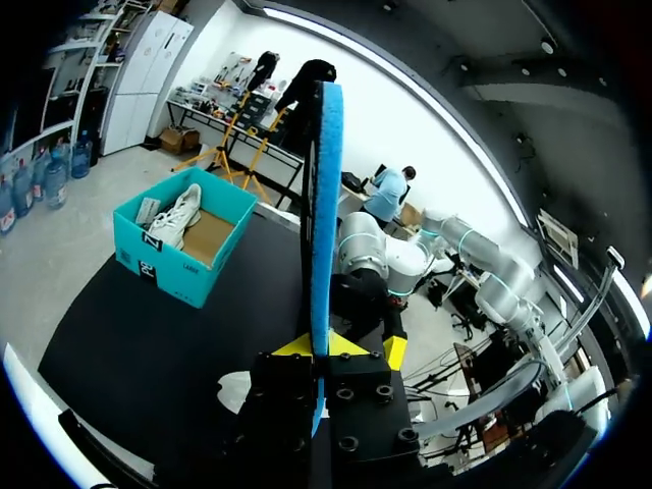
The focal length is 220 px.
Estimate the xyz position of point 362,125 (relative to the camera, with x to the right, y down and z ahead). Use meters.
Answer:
(0.549, -1.759, 2.660)

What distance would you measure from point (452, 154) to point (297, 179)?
255.0 cm

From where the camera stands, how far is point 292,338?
0.559m

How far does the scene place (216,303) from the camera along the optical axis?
50.1 centimetres

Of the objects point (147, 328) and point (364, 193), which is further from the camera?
point (364, 193)

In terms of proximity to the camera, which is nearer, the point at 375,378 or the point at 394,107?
the point at 375,378

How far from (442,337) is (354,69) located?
4.046m

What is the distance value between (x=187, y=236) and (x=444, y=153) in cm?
352.5

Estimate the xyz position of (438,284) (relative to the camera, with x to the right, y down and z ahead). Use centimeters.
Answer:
(229.0, 69.6, 381.6)

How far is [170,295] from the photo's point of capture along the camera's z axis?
1.398ft

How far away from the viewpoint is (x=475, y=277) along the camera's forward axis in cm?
362.2

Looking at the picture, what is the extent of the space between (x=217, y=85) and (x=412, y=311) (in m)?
4.375

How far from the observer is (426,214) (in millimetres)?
704

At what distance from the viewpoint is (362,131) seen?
2712 millimetres

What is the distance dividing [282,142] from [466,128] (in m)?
2.527

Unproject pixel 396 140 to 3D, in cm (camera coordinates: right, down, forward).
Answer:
(107.6, -161.0, 273.8)

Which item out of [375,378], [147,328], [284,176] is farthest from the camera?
[284,176]

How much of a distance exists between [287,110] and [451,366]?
297.3cm

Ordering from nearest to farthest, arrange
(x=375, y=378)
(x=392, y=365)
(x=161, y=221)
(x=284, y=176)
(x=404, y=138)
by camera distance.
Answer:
(x=375, y=378) → (x=392, y=365) → (x=161, y=221) → (x=404, y=138) → (x=284, y=176)

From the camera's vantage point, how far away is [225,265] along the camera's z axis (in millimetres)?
616

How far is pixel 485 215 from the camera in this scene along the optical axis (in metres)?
3.250

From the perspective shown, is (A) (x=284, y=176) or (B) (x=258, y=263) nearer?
(B) (x=258, y=263)

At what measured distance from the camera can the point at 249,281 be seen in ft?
2.052
